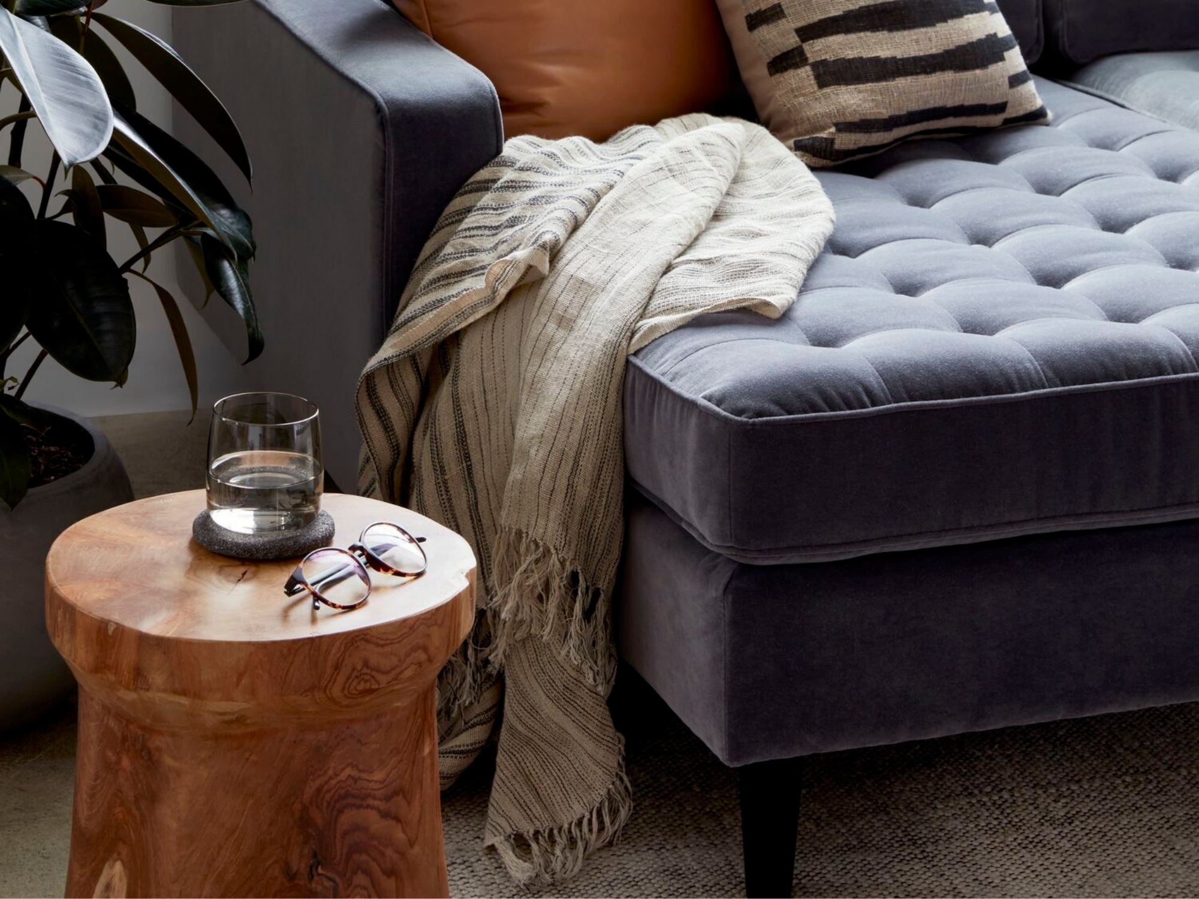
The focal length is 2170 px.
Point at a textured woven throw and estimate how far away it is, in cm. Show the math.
Position in the image: (555, 427)
Edges: (489, 840), (633, 127)
Size in the image = √((633 - 489)² + (840 - 127)²) = 727 px
Real size ≈ 64.3 cm
Distance from the camera = focal length × real size / size in the image = 2170 × 64.3 / 727 = 191.9 cm
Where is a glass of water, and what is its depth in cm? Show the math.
Position in the image: (264, 462)
Edges: (261, 532), (266, 393)
Size in the image = √((266 - 261)² + (532 - 393)²) = 139 px
Real size ≈ 9.8 cm
Distance from the camera = focal length × real size / size in the image = 2170 × 9.8 / 139 = 153.0 cm
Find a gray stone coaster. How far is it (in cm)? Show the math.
Position in the image: (262, 540)
Edges: (192, 536), (332, 539)
Size in the image = √((332 - 192)² + (539 - 536)²) = 140 px
Real size ≈ 9.9 cm
Distance from the camera = focal length × real size / size in the image = 2170 × 9.9 / 140 = 153.4 cm
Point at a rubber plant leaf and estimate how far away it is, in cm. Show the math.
Position in the image: (182, 86)
Edges: (101, 13), (253, 175)
Size in the image = √((253 - 101)² + (175 - 13)²) = 222 px
Real size ≈ 20.4 cm
Distance from the camera = focal length × real size / size in the image = 2170 × 20.4 / 222 = 199.4 cm
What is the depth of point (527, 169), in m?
2.016
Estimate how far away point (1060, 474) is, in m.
1.746
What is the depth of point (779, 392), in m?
1.688
